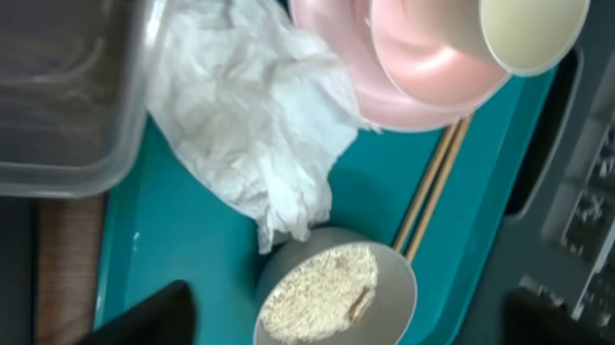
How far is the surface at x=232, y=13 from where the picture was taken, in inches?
8.9 in
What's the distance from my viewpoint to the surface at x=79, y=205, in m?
0.260 m
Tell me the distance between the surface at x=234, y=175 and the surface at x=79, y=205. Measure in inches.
3.7 in
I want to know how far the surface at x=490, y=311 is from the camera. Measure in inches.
14.5 in
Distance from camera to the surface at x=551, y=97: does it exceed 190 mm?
yes
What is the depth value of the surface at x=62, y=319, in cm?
28.2 cm
